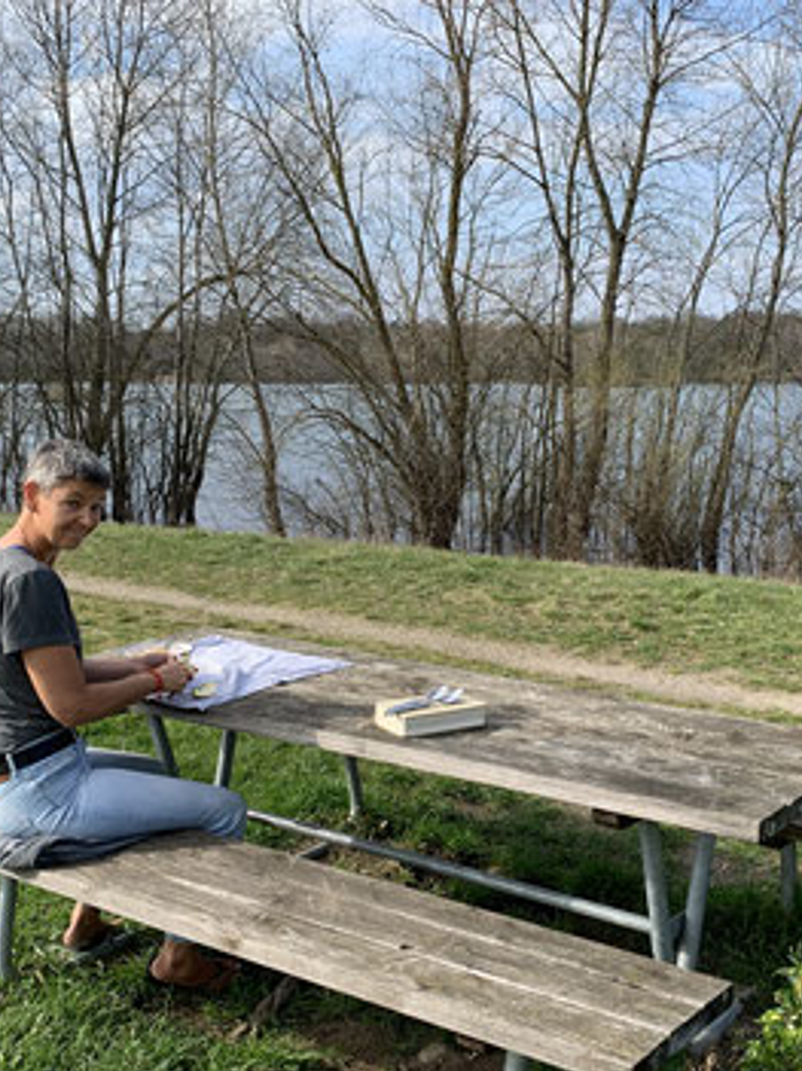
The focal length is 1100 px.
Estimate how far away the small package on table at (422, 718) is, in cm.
323.7
